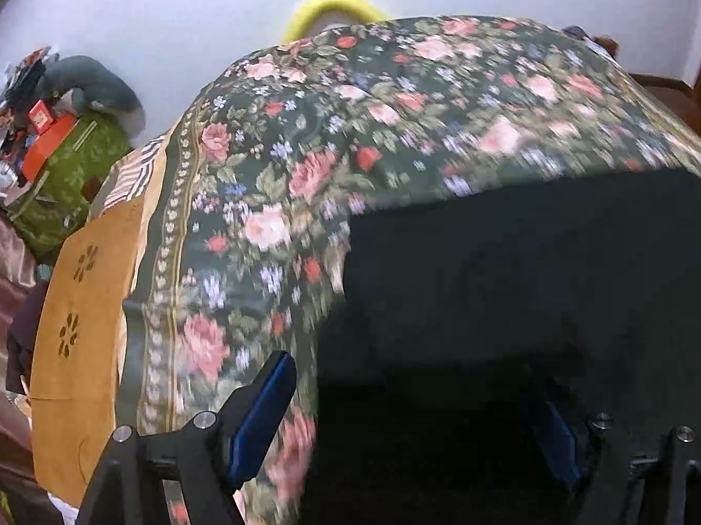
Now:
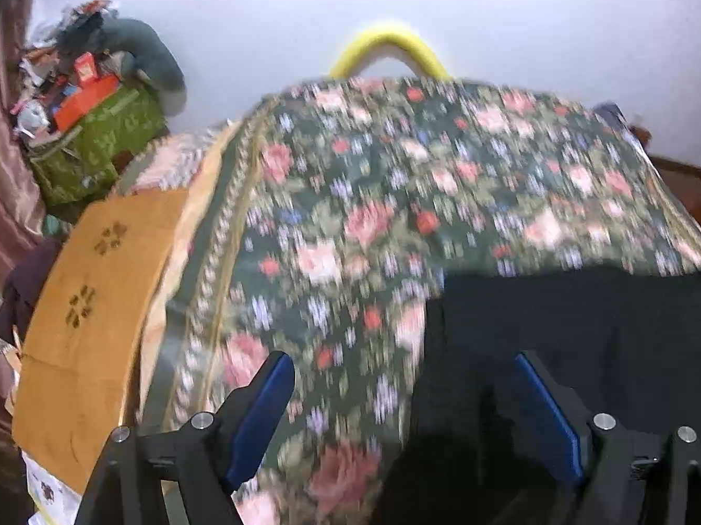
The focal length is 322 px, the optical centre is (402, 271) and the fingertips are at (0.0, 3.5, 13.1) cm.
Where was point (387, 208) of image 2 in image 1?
[327, 155]
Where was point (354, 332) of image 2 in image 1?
[299, 289]
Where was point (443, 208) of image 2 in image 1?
[385, 140]
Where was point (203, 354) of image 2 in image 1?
[165, 347]
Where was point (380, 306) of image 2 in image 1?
[318, 254]
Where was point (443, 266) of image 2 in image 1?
[385, 198]
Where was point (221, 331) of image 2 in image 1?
[176, 319]
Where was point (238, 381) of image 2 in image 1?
[203, 369]
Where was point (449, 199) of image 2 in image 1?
[391, 131]
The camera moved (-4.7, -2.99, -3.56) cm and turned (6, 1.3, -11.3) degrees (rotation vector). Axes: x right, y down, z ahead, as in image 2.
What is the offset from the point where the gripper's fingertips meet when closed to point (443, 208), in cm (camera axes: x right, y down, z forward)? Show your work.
Match in image 1: (385, 140)
Lens distortion: small
With the camera's turn undone = (385, 140) rotated by (-6, -1.3, 11.3) degrees = (400, 176)
Shift in x = 400 - 443 = -43 px
Pixels from centre = 400 - 402 = -2 px
Depth = (focal length × move right - pixels from centre × move ahead) / shift = (322 × (-4.7) - (-2) × (-3.56)) / (-43) = (-1513.4 - 7.12) / (-43) = -1520.52 / (-43) = 35.4 cm
Right of the camera = (x - centre x) × depth / focal length = (443 - 402) × 35.4 / 322 = 4.5 cm
Down from the camera = (y - centre y) × depth / focal length = (208 - 271) × 35.4 / 322 = -6.9 cm
Offset = (right, down, depth) - fingertips = (4.5, -6.9, 35.4) - (0.0, 3.5, 13.1) = (4.5, -10.4, 22.3) cm
Is that point where the fingertips would close? no
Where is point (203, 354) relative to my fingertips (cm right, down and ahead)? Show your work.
Match in image 1: (165, 347)
Lens distortion: too large to triangulate
Estimated depth ≈ 25.1 cm
Right of the camera ≈ -18.5 cm
Down from the camera ≈ 7.8 cm
Offset = (right, down, depth) - fingertips = (-18.5, 7.8, 25.1) - (0.0, 3.5, 13.1) = (-18.5, 4.3, 12.0) cm
Is that point where the fingertips would close? no
